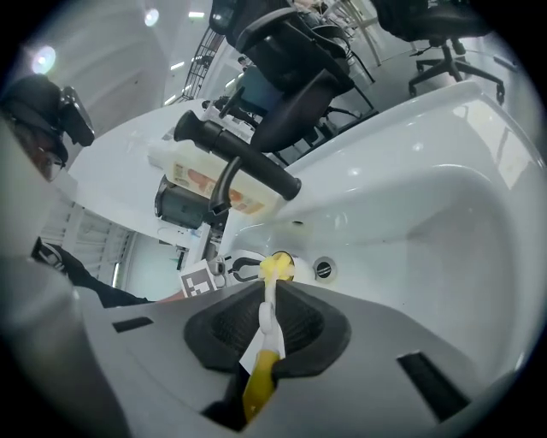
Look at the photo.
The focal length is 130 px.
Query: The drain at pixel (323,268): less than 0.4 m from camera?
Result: yes
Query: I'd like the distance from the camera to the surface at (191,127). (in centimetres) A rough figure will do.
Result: 12 cm
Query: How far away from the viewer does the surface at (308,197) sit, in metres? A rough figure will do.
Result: 0.19 m
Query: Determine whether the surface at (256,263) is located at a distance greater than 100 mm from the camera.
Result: yes
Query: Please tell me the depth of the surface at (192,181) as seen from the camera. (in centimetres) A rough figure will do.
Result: 19 cm
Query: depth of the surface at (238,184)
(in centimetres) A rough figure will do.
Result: 20 cm
